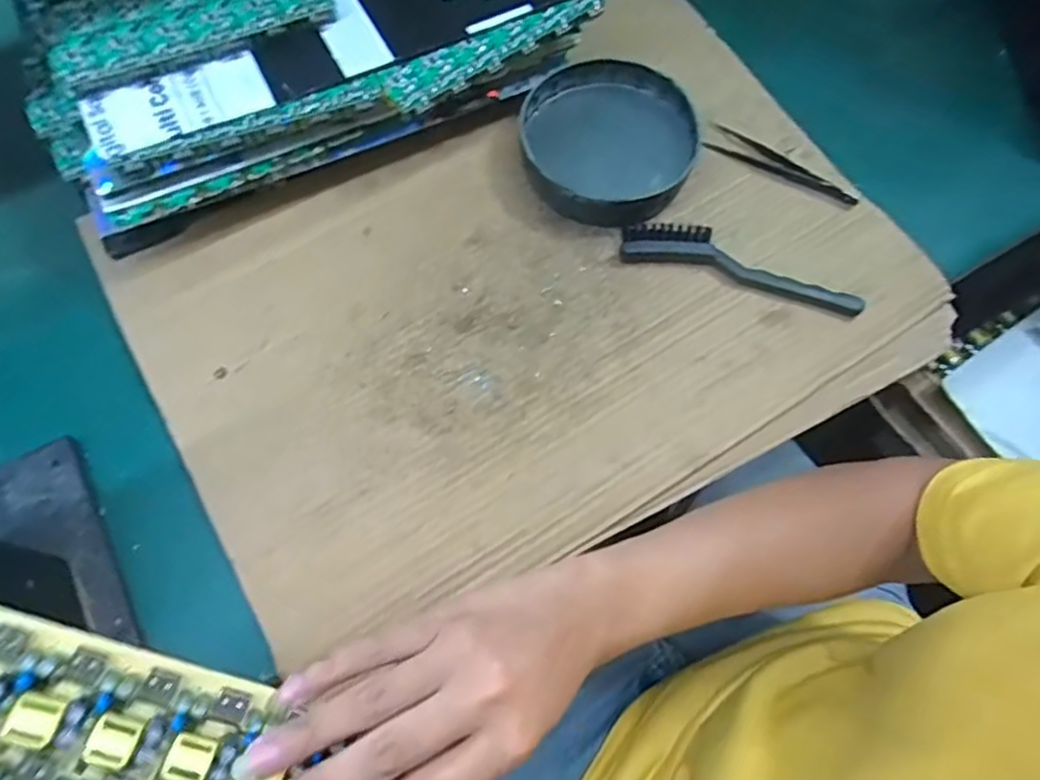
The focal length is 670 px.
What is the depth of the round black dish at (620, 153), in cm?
50.3
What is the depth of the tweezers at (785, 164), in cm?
50.9
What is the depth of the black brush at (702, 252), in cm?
47.5
